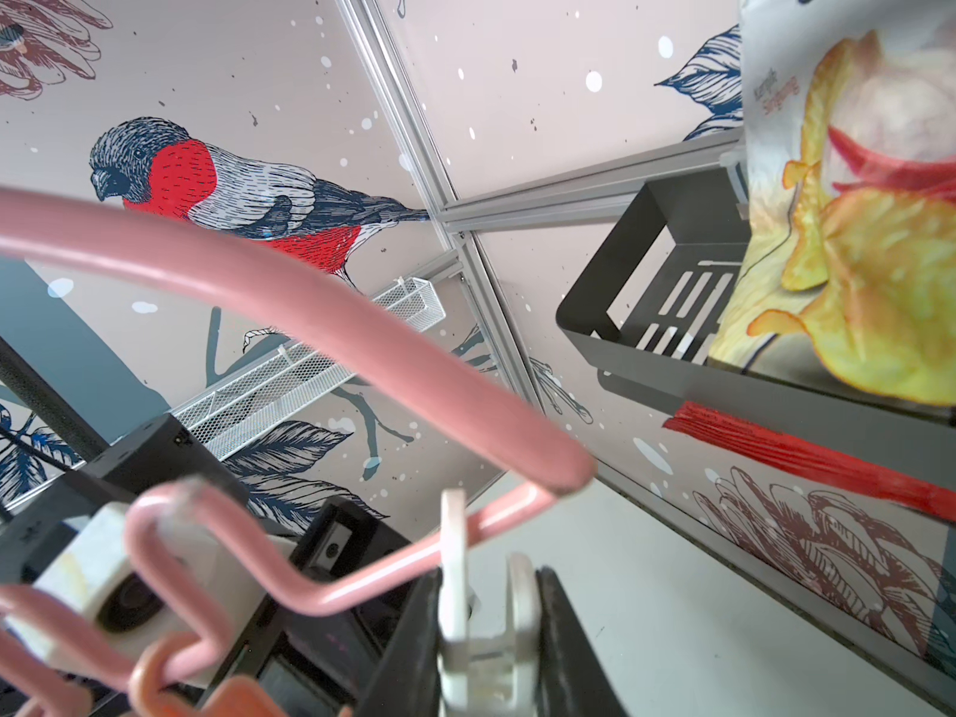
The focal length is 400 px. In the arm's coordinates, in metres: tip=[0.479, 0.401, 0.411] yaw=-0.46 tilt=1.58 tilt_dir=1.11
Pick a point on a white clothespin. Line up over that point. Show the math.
White clothespin: pixel (489, 668)
Going straight down, the gripper lands at: (488, 584)
Gap right in the picture: about 0.002 m
Gap up in the picture: about -0.019 m
Picture right, in the arm's axes = (cos(yaw), sin(yaw)) = (cos(-0.46), sin(-0.46)) = (0.896, -0.444)
Picture up, in the arm's axes = (-sin(yaw), cos(yaw)) = (0.444, 0.896)
Move = gap right * picture right + gap up * picture up = 0.002 * (0.896, -0.444) + (-0.019) * (0.444, 0.896) = (-0.007, -0.018) m
Target = tip + move = (0.479, 0.401) + (-0.007, -0.018) = (0.472, 0.383) m
Distance to move = sqrt((-0.007)^2 + (-0.018)^2) = 0.019 m
Lined up to begin with (within 0.02 m)? 0.019 < 0.02, so yes
